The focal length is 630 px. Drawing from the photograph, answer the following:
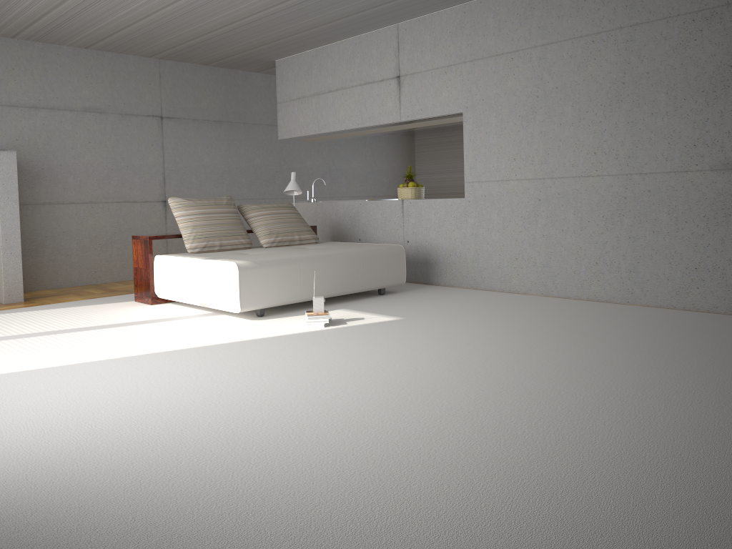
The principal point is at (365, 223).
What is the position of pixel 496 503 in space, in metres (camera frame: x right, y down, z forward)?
(0.44, 0.93, 2.11)

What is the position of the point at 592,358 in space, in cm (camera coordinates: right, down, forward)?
(140, 84, 392)

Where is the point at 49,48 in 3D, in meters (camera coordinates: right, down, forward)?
(-4.05, -2.24, 8.09)

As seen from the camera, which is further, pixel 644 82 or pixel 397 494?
pixel 644 82

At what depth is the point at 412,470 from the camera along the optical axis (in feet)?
7.84

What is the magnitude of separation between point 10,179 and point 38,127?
133cm

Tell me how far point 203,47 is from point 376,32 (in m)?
2.40

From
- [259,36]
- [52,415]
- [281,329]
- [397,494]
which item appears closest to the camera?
[397,494]

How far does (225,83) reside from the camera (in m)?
9.87

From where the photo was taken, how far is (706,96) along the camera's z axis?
5.22 m

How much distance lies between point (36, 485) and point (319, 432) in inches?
44.0

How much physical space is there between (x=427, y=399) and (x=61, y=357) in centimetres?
269

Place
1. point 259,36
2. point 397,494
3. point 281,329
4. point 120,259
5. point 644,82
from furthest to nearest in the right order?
point 120,259
point 259,36
point 644,82
point 281,329
point 397,494

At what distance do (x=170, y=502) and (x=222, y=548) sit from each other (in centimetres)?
40

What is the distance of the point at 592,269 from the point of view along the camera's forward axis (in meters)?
6.00

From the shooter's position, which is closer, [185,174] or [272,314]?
[272,314]

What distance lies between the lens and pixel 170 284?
628 centimetres

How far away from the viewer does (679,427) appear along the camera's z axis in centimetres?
274

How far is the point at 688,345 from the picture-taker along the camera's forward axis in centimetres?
418

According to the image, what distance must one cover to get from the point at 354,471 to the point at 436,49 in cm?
572

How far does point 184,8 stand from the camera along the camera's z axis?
6800 mm

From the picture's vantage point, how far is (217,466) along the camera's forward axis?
248 centimetres

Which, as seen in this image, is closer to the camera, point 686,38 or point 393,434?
point 393,434
